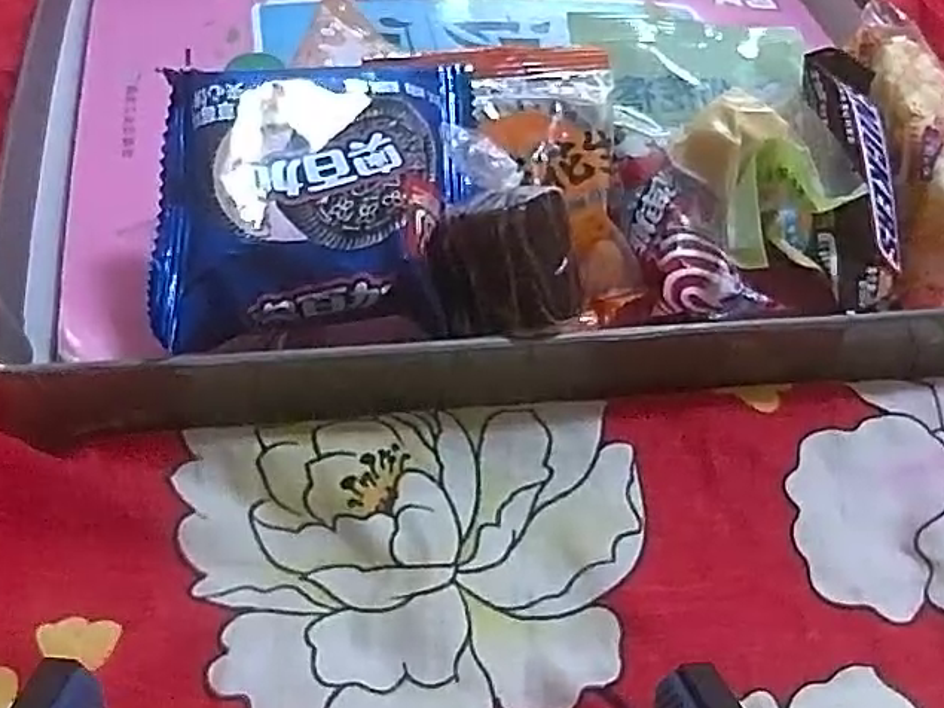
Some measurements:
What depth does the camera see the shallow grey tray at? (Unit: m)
0.188 m
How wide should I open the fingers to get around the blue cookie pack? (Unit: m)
0.062 m
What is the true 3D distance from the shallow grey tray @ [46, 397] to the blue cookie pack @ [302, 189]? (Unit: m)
0.070 m
